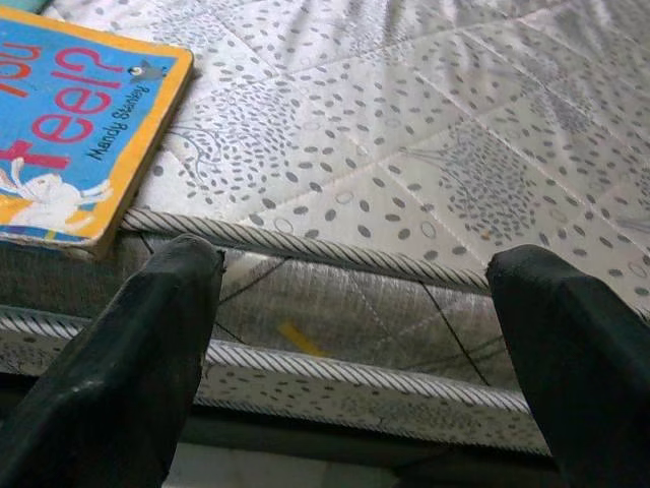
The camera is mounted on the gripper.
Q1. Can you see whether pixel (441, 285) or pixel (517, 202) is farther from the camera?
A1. Pixel (517, 202).

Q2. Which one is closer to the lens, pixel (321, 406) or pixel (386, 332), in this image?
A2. Pixel (386, 332).

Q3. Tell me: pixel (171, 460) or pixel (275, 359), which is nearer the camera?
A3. Pixel (171, 460).

